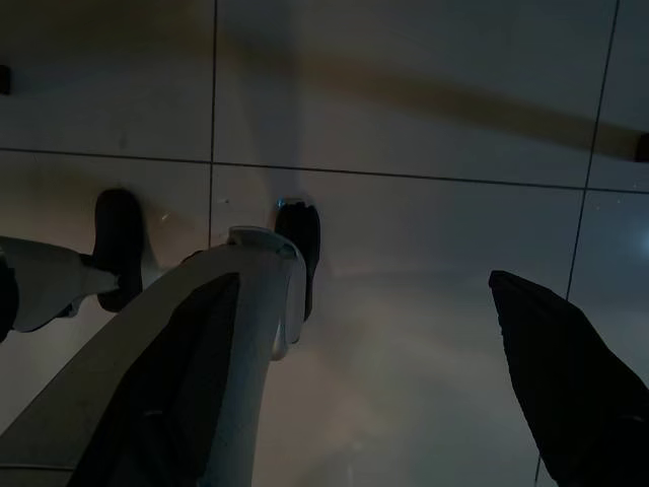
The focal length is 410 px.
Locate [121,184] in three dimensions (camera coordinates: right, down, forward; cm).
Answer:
(-30.6, -8.3, 61.2)

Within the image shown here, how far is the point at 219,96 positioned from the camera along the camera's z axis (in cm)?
59.7

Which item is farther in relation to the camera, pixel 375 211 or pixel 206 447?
pixel 375 211

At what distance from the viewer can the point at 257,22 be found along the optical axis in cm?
58.3

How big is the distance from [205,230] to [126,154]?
0.165m

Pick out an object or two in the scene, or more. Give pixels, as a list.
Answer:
- pale tiled floor (425,133)

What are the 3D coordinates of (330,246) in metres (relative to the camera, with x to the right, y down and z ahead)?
(0.008, 0.009, 0.605)

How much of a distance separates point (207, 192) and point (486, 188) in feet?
1.344

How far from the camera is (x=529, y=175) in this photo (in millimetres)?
593

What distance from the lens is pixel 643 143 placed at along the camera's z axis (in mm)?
579

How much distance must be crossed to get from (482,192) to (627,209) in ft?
0.705

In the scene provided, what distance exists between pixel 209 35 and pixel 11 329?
455mm

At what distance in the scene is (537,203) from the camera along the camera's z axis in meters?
0.596

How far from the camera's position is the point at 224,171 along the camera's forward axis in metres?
0.603

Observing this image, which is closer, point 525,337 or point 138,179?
point 525,337

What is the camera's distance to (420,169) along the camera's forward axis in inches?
23.33

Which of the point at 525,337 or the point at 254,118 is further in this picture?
the point at 254,118

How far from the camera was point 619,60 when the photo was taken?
574 mm
